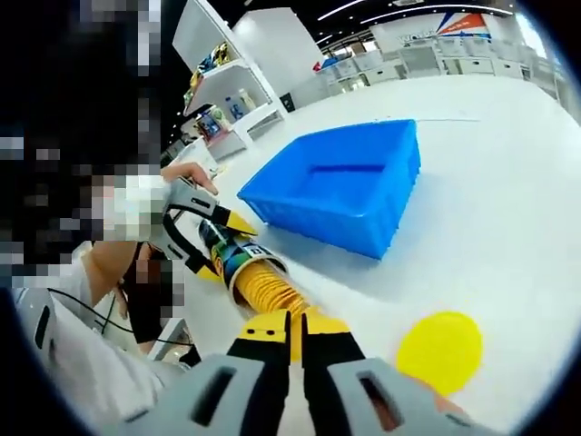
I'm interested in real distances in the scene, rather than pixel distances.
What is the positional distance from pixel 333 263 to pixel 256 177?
0.187 m

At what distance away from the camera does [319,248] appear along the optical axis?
0.757 feet

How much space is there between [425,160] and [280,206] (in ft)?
0.737

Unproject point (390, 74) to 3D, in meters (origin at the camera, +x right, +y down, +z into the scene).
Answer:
(1.025, -1.631, 1.527)

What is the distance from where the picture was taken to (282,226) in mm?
285

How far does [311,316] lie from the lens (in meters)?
0.094

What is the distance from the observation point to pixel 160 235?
0.203 m

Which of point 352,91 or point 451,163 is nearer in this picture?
point 451,163

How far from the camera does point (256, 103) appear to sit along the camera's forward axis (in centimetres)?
108.0

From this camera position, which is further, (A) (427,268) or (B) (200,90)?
(B) (200,90)

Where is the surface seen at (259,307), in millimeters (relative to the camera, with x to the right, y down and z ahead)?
(-36, 77, 151)

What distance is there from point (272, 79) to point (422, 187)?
2.930m

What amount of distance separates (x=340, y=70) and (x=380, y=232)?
2.630 metres

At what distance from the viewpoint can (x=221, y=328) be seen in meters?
0.211

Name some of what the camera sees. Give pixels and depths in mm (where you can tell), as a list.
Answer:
- yellow lid (439, 351)
- blue box (336, 191): 287 mm
- chips (263, 291): 152 mm
- white table (508, 209)

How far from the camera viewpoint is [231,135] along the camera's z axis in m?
0.992

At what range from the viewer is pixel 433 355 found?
85mm

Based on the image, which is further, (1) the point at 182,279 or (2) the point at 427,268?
(1) the point at 182,279
